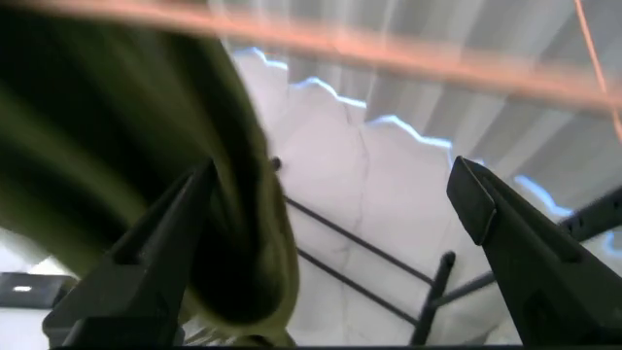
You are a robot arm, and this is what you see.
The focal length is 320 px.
Prompt: For the spot at pixel (x=513, y=25) and the spot at pixel (x=318, y=184), whose distance to the camera is larger?
[A] the spot at pixel (x=318, y=184) [B] the spot at pixel (x=513, y=25)
Response: A

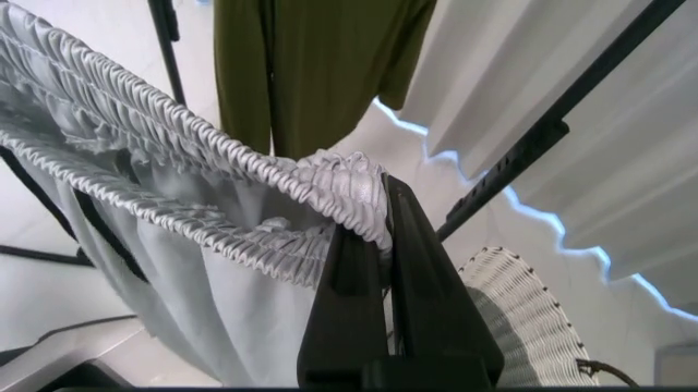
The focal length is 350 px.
Prompt: For the spot at pixel (x=47, y=350) and the spot at pixel (x=668, y=57), whose distance to the camera is larger?
[A] the spot at pixel (x=668, y=57) [B] the spot at pixel (x=47, y=350)
Response: A

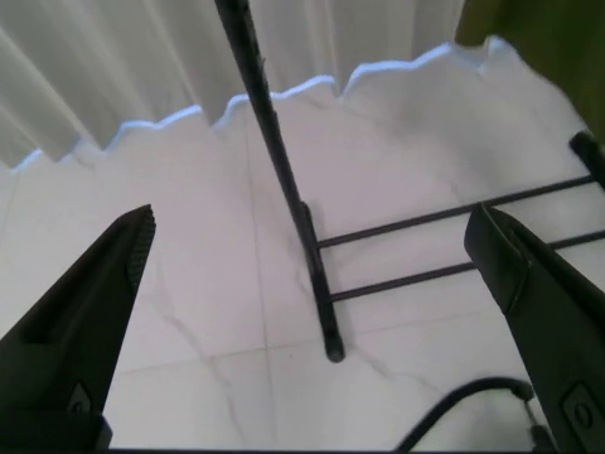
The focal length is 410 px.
Prompt: For the spot at pixel (x=348, y=226) and the spot at pixel (x=267, y=411), whose distance to the camera is larger?
[A] the spot at pixel (x=348, y=226) [B] the spot at pixel (x=267, y=411)
Response: A

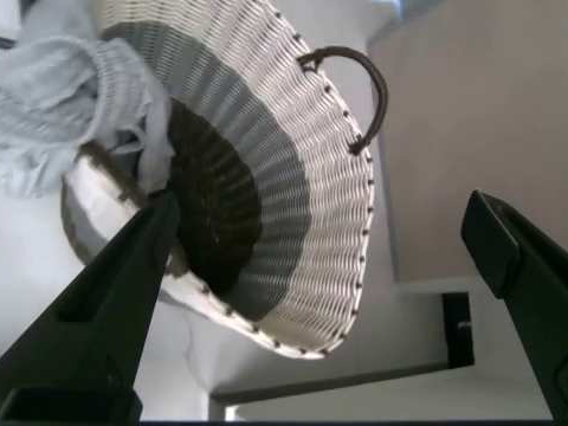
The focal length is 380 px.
Prompt: For the spot at pixel (x=247, y=284) and the spot at pixel (x=419, y=85), whose distance to the camera is larger?
[A] the spot at pixel (x=247, y=284) [B] the spot at pixel (x=419, y=85)
Response: B

